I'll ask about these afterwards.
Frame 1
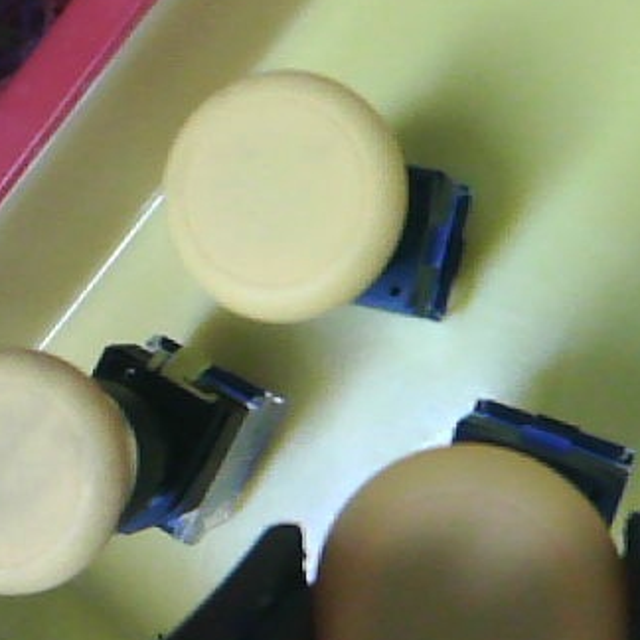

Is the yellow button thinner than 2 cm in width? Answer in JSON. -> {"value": false}
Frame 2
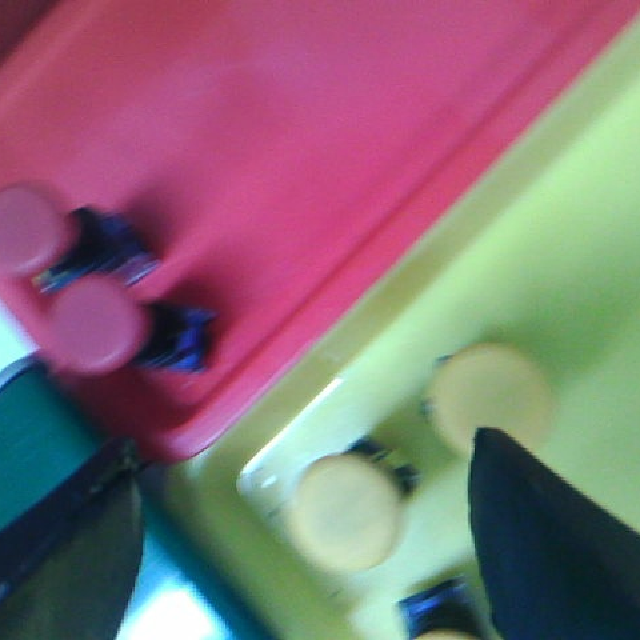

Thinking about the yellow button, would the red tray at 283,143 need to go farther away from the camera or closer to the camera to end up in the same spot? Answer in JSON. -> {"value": "closer"}
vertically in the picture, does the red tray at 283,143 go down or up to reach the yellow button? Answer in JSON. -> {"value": "down"}
